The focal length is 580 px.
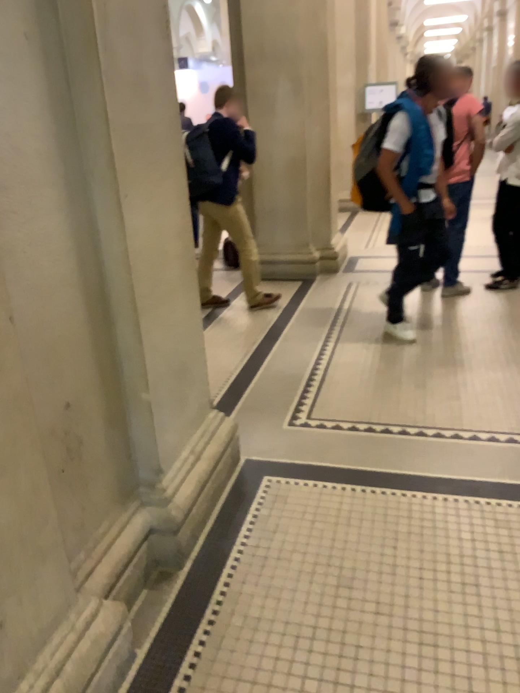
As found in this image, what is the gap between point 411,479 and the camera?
247cm

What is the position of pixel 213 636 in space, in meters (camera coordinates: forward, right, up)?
(1.77, -0.14, -0.89)

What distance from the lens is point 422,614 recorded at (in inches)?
70.9

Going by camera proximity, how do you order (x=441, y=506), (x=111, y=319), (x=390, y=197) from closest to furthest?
(x=111, y=319), (x=441, y=506), (x=390, y=197)

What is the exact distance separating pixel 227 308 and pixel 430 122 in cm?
208

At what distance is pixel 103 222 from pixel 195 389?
2.77ft

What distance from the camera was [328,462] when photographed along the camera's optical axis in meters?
2.62

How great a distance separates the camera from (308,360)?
12.2 feet

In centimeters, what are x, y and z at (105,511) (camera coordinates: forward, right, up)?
(187, -50, -54)

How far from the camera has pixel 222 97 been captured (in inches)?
175

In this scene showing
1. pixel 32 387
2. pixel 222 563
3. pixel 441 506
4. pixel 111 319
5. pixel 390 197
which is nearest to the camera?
pixel 32 387

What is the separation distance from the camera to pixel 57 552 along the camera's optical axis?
1.47 meters

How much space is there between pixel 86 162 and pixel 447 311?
3.36 meters

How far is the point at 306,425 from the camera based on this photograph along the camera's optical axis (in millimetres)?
2949

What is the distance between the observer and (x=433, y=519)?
2.21 m

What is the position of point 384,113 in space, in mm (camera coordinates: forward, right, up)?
(3537, 749, 1401)

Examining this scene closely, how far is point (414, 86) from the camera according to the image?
11.7 ft

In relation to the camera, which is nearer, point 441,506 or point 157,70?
point 157,70

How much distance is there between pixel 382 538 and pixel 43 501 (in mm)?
1261

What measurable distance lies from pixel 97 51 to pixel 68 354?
32.6 inches

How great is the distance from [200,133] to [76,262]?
2.91m

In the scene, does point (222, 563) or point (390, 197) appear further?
point (390, 197)

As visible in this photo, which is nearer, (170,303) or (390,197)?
(170,303)
